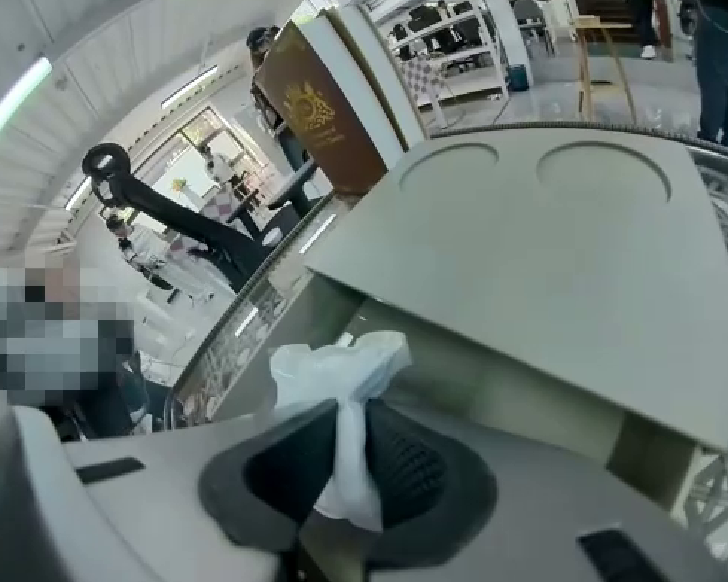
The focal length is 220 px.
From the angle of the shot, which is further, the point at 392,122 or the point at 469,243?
the point at 392,122

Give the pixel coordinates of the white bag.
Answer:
[332,371]

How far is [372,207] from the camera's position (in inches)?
6.88

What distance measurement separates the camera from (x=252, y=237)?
1.116 m

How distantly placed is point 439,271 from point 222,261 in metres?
0.925

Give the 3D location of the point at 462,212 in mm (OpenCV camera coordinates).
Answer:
(58, -47, 123)

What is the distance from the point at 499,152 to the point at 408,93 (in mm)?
174

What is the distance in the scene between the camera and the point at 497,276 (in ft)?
0.299

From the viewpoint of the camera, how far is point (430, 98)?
1696 mm

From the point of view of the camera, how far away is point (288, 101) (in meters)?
0.233

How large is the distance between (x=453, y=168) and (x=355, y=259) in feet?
0.338

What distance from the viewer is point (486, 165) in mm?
135

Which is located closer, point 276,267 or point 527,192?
point 527,192

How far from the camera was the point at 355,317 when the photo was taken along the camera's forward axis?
19.7 centimetres

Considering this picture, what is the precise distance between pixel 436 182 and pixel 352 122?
13.3cm

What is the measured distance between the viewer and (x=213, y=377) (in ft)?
0.885

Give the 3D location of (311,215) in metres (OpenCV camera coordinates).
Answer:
(-0.090, -0.132, 0.372)

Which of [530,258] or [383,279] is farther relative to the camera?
[383,279]
